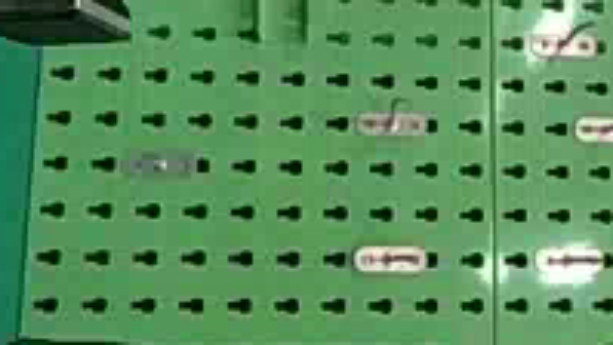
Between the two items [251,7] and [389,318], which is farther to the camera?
[251,7]

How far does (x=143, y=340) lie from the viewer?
0.741 meters

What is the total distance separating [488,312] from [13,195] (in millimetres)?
535

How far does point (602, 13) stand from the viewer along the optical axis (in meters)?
0.762

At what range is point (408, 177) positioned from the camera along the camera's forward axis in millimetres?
749

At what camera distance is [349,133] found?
0.761 m

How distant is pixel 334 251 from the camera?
2.430 ft

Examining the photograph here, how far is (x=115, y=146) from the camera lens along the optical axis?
0.777 m

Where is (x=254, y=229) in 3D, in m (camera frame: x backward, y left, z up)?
(-0.752, 0.054, -0.063)

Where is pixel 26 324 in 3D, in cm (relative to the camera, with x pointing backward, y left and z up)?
(-75.3, 29.2, -16.3)

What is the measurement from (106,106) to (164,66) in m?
0.078

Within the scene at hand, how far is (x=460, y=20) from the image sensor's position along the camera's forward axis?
77.3 centimetres

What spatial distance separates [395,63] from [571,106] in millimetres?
214

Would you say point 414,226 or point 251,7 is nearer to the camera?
point 414,226

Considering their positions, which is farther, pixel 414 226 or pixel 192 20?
pixel 192 20

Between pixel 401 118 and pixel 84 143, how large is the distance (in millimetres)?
353

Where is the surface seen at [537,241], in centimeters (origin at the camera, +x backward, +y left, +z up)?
(-72.8, -26.4, -7.9)

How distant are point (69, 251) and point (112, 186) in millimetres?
82

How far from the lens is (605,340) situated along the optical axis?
0.705m

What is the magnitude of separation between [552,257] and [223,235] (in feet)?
1.217

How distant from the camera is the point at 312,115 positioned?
767mm
